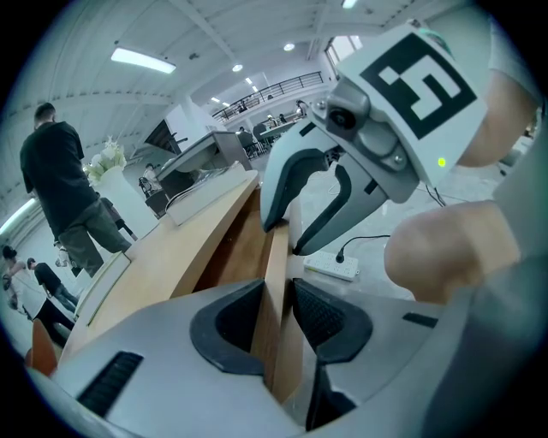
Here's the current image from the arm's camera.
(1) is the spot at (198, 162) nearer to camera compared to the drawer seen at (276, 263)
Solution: nope
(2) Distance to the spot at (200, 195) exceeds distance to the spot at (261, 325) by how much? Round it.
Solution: 6 inches
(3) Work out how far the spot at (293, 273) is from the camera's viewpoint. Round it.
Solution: 5 inches
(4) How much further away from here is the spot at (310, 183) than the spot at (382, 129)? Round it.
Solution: 48 inches
